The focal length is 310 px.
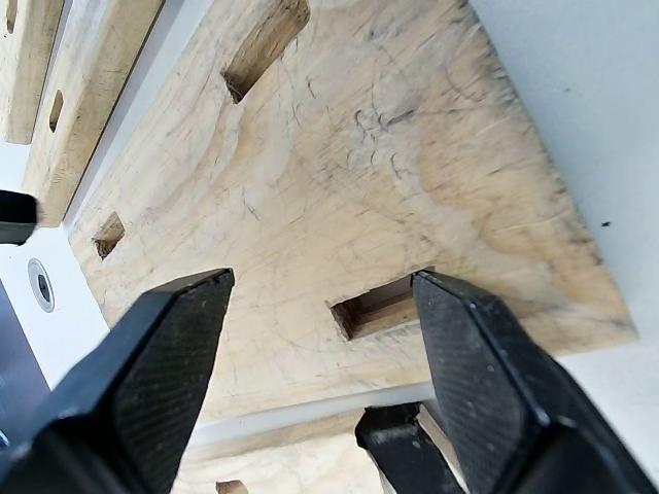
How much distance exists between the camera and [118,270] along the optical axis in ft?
0.59

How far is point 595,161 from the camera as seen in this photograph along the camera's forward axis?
0.08 metres

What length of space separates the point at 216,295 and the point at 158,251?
87mm

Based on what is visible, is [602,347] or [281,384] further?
[281,384]

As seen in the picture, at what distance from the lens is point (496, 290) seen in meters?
0.08

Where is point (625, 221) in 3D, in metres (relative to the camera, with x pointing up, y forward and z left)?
(0.010, 0.076, -0.073)

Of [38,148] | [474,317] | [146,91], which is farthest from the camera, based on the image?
[38,148]

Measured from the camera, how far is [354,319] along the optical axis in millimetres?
115

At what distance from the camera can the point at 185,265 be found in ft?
0.48

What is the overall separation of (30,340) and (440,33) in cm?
50.6

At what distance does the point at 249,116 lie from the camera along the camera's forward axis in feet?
0.38

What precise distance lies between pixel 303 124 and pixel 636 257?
0.10 metres

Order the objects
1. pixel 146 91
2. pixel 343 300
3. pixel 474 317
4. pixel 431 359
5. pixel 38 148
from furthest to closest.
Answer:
pixel 38 148
pixel 146 91
pixel 343 300
pixel 431 359
pixel 474 317

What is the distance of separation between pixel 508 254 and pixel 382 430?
0.237 ft

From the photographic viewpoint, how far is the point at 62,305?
0.29 metres

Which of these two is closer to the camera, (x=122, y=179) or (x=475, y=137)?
(x=475, y=137)

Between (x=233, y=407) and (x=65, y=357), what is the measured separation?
10.70 inches

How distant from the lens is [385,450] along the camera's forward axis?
108mm

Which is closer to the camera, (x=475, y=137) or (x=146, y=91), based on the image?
(x=475, y=137)

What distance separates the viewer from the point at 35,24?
0.613ft

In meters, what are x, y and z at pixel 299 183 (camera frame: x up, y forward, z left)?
(0.028, 0.109, 0.010)

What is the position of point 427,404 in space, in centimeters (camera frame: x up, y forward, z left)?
(-5.1, 11.3, -3.6)

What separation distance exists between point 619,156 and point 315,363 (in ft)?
0.36
